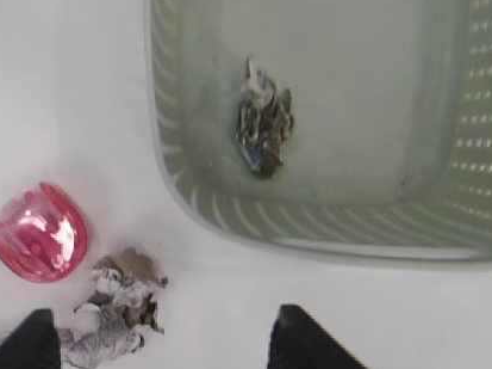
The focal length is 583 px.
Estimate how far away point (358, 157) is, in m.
0.268
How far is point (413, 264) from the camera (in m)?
0.176
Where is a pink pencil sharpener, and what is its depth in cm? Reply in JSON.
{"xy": [36, 235], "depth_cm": 25.0}
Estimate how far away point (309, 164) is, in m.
0.267
